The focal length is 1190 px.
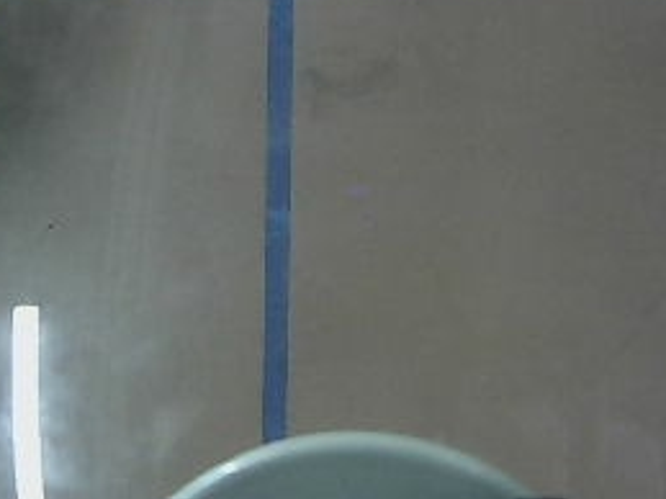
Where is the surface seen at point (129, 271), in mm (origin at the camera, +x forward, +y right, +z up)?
(459, -79, -8)

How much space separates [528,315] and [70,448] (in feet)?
0.614

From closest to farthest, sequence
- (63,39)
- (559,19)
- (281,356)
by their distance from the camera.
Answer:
(63,39) < (559,19) < (281,356)

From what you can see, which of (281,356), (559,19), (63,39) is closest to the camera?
(63,39)

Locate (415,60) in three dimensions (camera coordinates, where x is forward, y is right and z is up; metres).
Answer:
(0.457, 0.032, 0.073)

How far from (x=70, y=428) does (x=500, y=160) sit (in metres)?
0.191

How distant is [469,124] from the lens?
1.523ft

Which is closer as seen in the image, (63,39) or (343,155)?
(63,39)

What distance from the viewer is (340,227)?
0.475 m

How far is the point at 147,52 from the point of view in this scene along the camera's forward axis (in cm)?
43.7

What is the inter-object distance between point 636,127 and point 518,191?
0.052 metres

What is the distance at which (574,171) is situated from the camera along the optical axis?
470 mm

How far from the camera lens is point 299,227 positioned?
0.474 metres

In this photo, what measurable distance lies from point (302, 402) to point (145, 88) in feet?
0.473

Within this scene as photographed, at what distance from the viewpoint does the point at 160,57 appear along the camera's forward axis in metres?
0.440

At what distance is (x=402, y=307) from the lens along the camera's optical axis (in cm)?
48.5

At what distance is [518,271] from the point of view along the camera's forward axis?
1.582ft

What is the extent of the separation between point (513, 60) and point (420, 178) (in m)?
0.058

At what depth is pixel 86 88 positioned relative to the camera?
0.434 metres

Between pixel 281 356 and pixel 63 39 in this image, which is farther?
pixel 281 356

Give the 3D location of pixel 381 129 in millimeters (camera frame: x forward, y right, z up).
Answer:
(464, 19, 47)

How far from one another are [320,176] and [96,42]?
0.103 meters

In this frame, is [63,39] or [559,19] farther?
[559,19]
